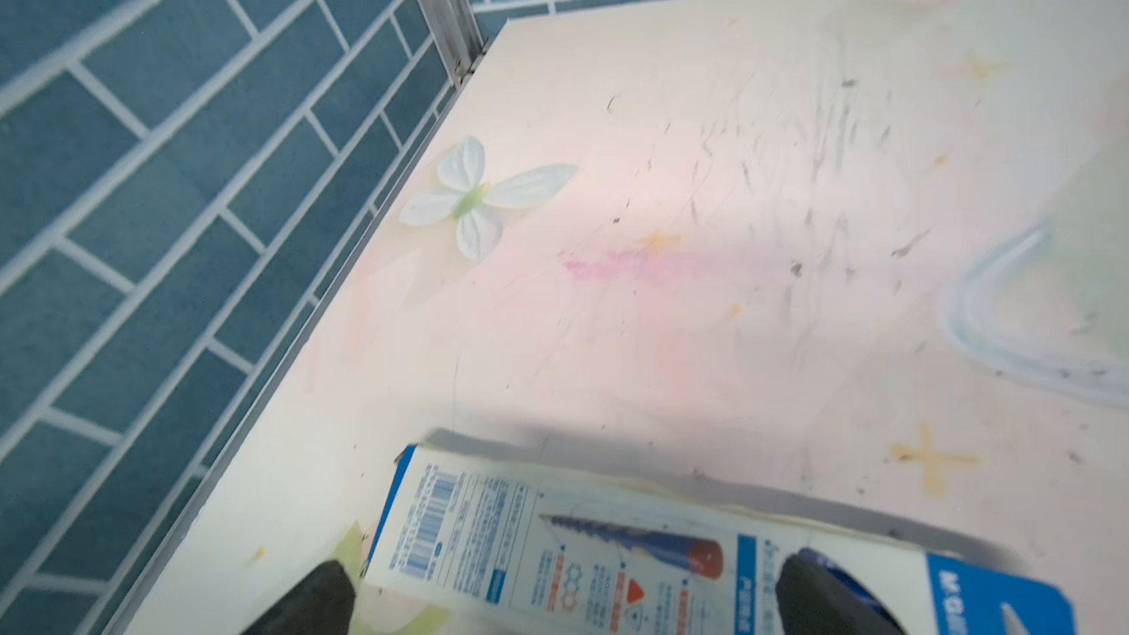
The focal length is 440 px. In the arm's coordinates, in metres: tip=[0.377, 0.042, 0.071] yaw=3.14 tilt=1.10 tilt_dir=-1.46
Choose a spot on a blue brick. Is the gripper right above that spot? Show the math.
Blue brick: pixel (112, 390)
Where the gripper would land: (596, 588)
Offset right in the picture ≈ -0.249 m
Offset up in the picture ≈ 0.088 m
Picture right, in the arm's axes = (cos(yaw), sin(yaw)) = (cos(3.14), sin(3.14)) = (-1.000, 0.002)
Picture up, in the arm's axes = (-sin(yaw), cos(yaw)) = (-0.002, -1.000)
Move = offset right × picture right + offset up × picture up = -0.249 × (-1.000, 0.002) + 0.088 × (-0.002, -1.000) = (0.249, -0.088) m
Goal = tip + move = (0.377, 0.042) + (0.249, -0.088) = (0.626, -0.046) m
Length of the move = √(0.249² + (-0.088)²) = 0.264 m
Lined up (within 0.02 m)? 0.264 ≥ 0.02, so no
